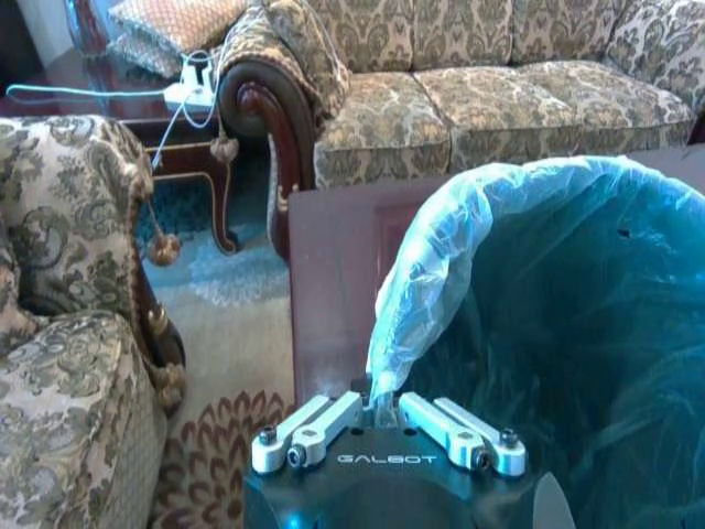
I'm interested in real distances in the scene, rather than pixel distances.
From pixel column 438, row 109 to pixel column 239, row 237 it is 0.99 metres.
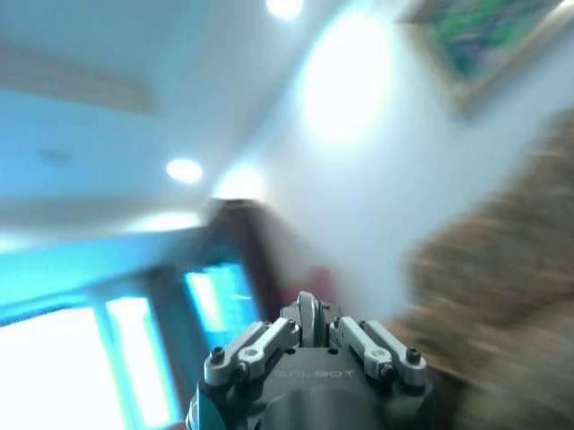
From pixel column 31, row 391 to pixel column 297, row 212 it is 2.81 metres.
